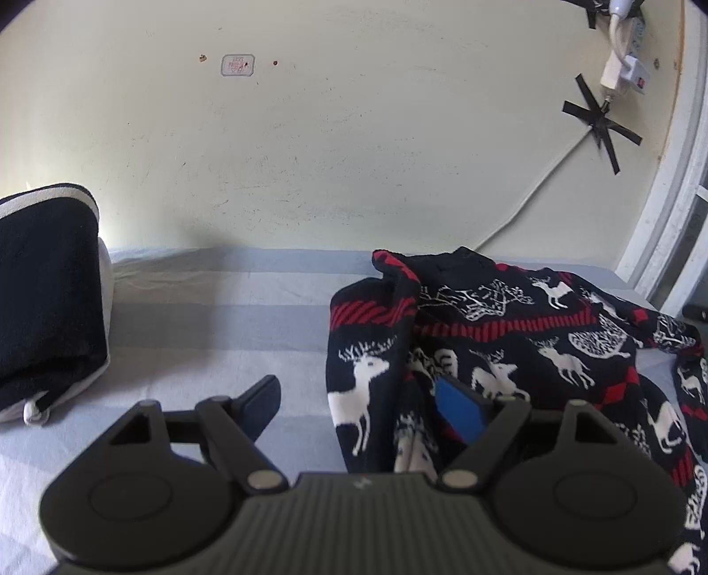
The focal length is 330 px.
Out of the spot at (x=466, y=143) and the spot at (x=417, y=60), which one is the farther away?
The spot at (x=466, y=143)

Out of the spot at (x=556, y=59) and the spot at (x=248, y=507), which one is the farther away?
The spot at (x=556, y=59)

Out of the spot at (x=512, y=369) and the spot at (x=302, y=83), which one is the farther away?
The spot at (x=302, y=83)

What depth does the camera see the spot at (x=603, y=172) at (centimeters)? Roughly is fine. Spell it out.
Forty-two centimetres

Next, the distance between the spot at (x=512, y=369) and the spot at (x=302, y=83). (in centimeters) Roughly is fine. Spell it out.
Thirty-four centimetres

